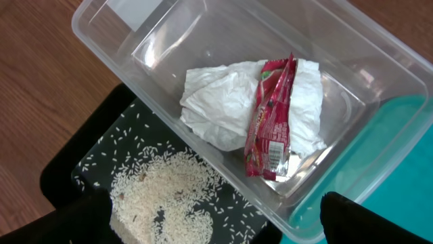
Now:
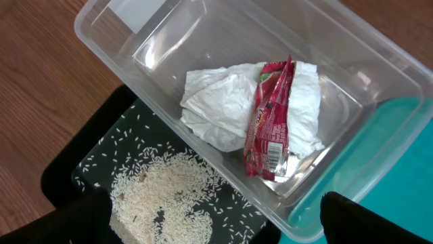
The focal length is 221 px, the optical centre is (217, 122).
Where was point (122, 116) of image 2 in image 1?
[122, 115]
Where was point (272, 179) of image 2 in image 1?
[274, 179]
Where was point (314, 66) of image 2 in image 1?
[317, 64]
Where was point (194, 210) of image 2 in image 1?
[194, 210]
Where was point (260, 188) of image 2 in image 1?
[261, 187]
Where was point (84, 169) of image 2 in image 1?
[84, 169]
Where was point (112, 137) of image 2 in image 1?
[112, 136]
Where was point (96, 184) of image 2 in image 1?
[96, 183]
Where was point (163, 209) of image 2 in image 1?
[163, 209]
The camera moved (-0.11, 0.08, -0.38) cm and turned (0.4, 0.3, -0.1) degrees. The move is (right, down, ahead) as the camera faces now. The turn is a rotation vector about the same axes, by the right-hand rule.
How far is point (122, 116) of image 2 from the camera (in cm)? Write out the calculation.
Match in image 1: (122, 115)
Lens distortion: small
Without the rotation = (122, 115) rotated by (-0.4, -0.3, 0.1) degrees = (121, 116)
Disparity in x = 121 - 122 = -1 px, too small to triangulate
Depth by eye ~ 31.8 cm
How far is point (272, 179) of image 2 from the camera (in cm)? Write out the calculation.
Match in image 1: (274, 179)
Lens distortion: small
Without the rotation = (274, 179) rotated by (-0.4, -0.3, 0.1) degrees = (273, 181)
Disparity in y = 181 - 179 = 2 px, too small to triangulate
Depth by eye ~ 23.0 cm
